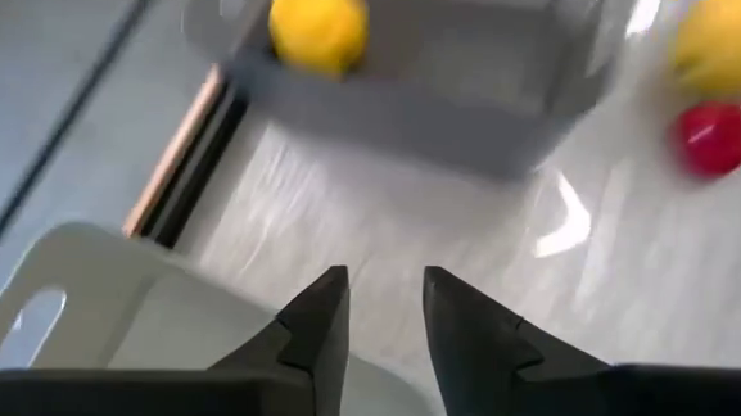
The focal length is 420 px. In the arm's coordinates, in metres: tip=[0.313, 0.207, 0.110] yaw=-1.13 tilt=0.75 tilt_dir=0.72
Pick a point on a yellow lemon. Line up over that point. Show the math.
Yellow lemon: pixel (715, 53)
Going straight down, the gripper lands at: (429, 329)
Gap right in the picture ≈ 0.140 m
Gap up in the picture ≈ 0.114 m
Picture right, in the arm's axes = (cos(yaw), sin(yaw)) = (cos(-1.13), sin(-1.13)) = (0.427, -0.904)
Picture up, in the arm's axes = (-sin(yaw), cos(yaw)) = (0.904, 0.427)
Move = gap right × picture right + gap up × picture up = 0.140 × (0.427, -0.904) + 0.114 × (0.904, 0.427) = (0.163, -0.078) m
Target = tip + move = (0.313, 0.207) + (0.163, -0.078) = (0.476, 0.129) m
Length of the move = √(0.163² + (-0.078)²) = 0.181 m
Already lined up (within 0.02 m)? 0.181 ≥ 0.02, so no
